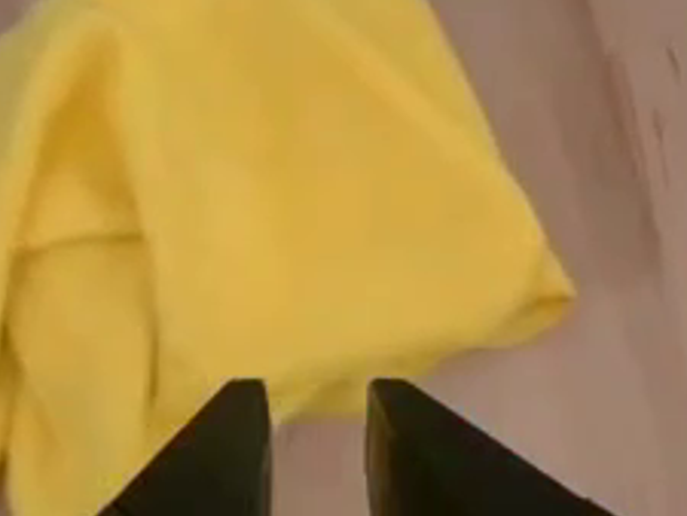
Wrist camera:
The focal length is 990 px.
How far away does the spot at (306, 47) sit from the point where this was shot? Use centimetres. It's about 28.6 centimetres away.
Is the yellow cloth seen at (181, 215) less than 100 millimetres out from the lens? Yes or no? No
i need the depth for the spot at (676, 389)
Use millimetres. Estimated at 317 millimetres.
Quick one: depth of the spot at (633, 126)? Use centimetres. Close to 32.5 centimetres.
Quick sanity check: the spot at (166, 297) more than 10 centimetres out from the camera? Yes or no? Yes
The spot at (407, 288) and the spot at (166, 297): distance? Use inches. They're about 2.6 inches apart.
